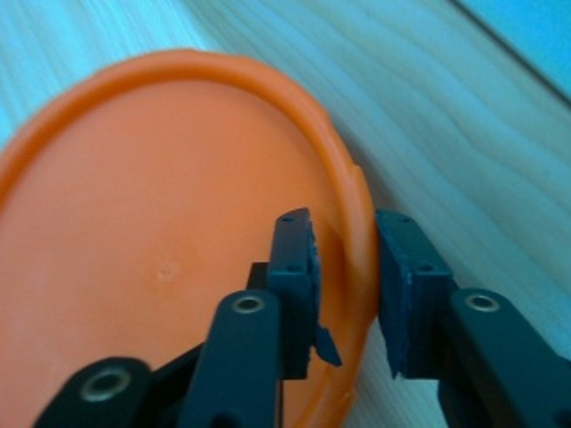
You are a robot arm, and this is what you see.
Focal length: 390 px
the surface at 100,125 depth (from camera) = 154mm.
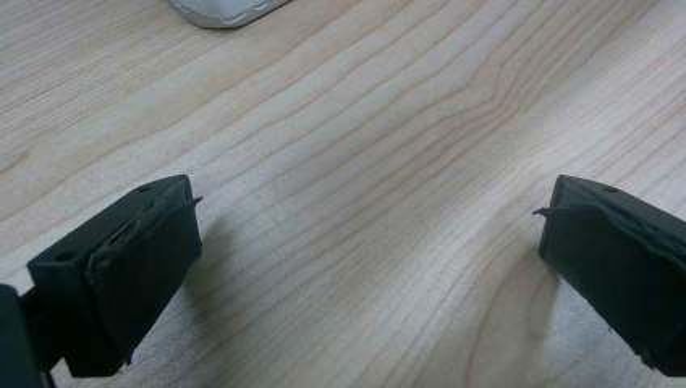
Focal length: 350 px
the surface at 26,67 depth (from camera) = 118mm.
